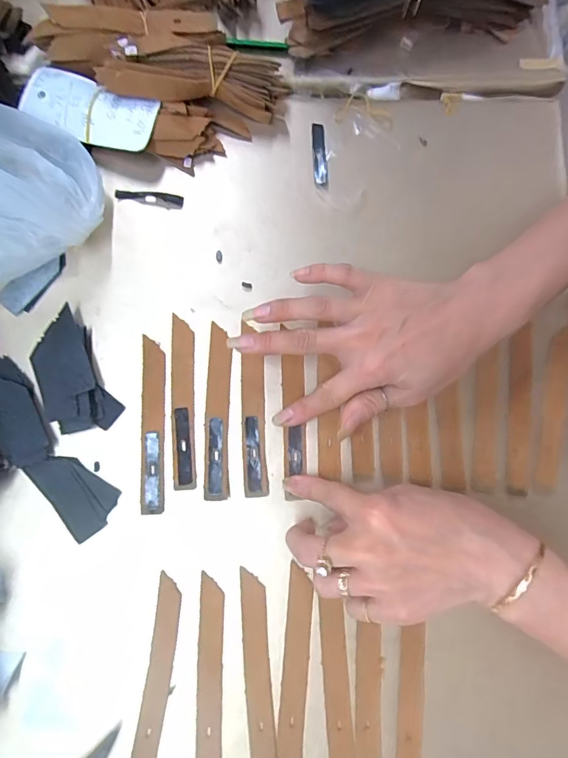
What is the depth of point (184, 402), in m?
0.323
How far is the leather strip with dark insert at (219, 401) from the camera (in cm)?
32.2
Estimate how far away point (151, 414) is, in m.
0.318
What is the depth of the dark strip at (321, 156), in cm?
36.4
